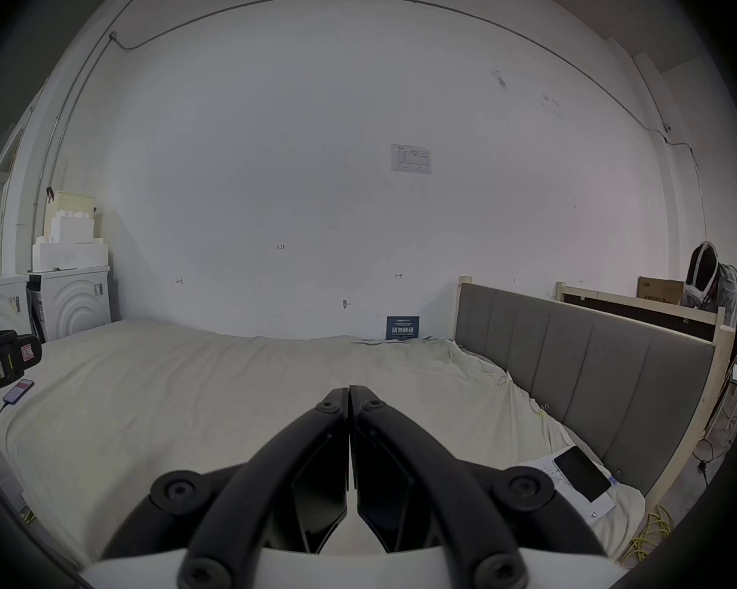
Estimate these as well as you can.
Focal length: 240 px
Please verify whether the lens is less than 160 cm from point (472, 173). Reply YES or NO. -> YES
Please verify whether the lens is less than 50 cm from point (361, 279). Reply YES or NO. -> NO
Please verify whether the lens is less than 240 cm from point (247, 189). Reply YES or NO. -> YES
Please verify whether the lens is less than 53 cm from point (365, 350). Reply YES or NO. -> NO
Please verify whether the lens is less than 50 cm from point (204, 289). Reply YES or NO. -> NO
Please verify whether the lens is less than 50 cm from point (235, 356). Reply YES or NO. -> NO
